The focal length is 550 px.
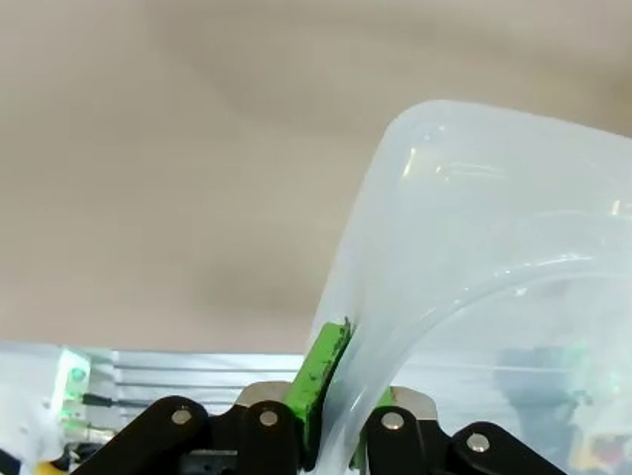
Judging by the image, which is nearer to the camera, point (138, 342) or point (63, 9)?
point (63, 9)

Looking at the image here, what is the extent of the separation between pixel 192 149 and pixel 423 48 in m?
0.160

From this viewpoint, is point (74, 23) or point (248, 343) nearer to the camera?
point (74, 23)

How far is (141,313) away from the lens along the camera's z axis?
0.373m

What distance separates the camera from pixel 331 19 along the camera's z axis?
0.312m

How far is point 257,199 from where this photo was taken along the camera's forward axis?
0.357 metres

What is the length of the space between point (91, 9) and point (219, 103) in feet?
0.307

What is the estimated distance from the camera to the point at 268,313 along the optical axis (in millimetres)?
404

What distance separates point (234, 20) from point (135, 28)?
0.185 feet

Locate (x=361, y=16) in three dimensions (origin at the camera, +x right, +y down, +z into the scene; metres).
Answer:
(0.028, -0.133, 0.316)

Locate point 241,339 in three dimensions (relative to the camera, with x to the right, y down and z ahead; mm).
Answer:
(-56, 76, 408)

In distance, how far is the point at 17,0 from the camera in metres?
0.252

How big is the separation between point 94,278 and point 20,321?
6.7 centimetres

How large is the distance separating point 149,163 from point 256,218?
0.263ft

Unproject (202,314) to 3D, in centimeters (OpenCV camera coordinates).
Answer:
(-8.1, 5.5, 38.8)

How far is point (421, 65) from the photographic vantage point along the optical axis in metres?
0.344

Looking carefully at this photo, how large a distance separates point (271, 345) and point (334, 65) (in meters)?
0.215

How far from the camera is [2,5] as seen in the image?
25.1 centimetres

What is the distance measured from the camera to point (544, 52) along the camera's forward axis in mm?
356

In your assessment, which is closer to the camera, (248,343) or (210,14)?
(210,14)

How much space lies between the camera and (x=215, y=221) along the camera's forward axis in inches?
13.99
